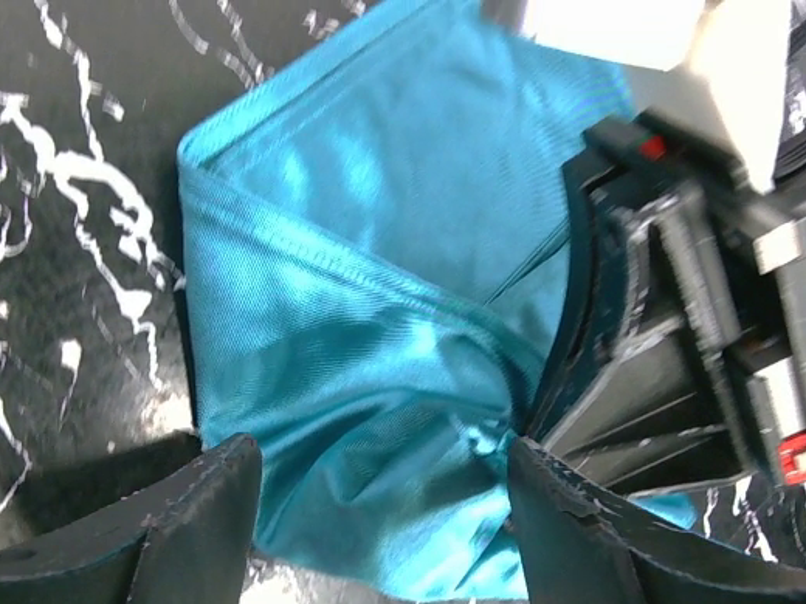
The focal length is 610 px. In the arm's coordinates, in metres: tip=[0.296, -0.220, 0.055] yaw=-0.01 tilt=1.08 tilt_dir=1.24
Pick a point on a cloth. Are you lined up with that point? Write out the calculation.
Cloth: at (374, 200)
Spot straight below the gripper: (345, 454)
Error right in the picture ≈ 0.017 m
Error up in the picture ≈ 0.085 m
Picture right, in the arm's axes = (cos(yaw), sin(yaw)) = (cos(-0.01), sin(-0.01)) = (1.000, -0.010)
Picture up, in the arm's axes = (-sin(yaw), cos(yaw)) = (0.010, 1.000)
Move = error right × picture right + error up × picture up = 0.017 × (1.000, -0.010) + 0.085 × (0.010, 1.000) = (0.018, 0.085) m
Target = tip + move = (0.296, -0.220) + (0.018, 0.085) = (0.314, -0.135) m
Length of the move = √(0.018² + 0.085²) = 0.087 m
Lined up (within 0.02 m)? 0.087 ≥ 0.02, so no
